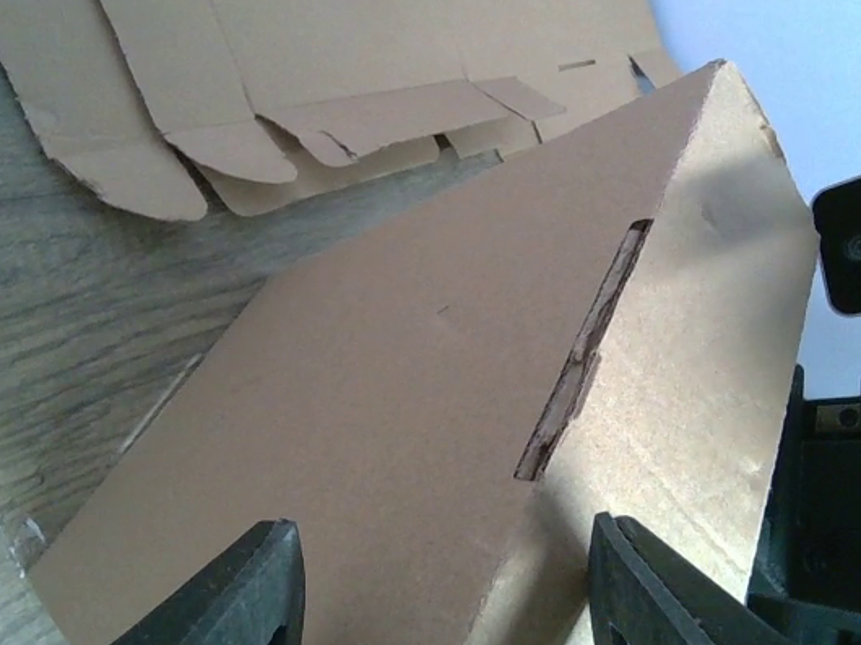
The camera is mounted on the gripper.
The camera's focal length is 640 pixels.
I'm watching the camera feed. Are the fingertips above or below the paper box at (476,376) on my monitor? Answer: below
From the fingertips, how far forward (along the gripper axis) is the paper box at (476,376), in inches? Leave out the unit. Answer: 1.9
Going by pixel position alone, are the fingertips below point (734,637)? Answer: no
